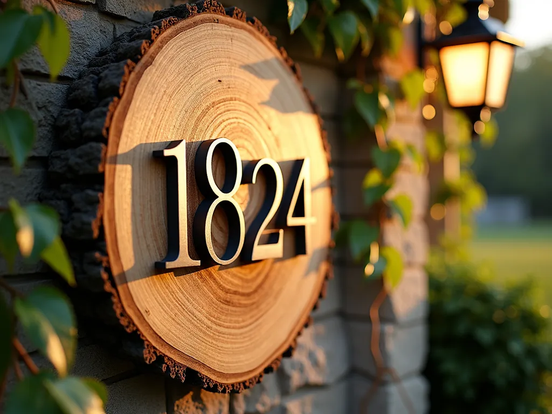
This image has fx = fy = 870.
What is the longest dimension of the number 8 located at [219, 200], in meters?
Roughly 0.134 m at its longest.
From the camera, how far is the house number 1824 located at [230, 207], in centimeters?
That's 95.3 cm.
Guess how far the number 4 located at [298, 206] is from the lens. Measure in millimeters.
Maybe 1064 mm.
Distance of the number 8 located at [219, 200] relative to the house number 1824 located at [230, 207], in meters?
They're about 0.028 m apart.
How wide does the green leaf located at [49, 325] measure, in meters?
roughly 0.042 m
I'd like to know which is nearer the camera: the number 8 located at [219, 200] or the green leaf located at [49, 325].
The green leaf, by the look of it.
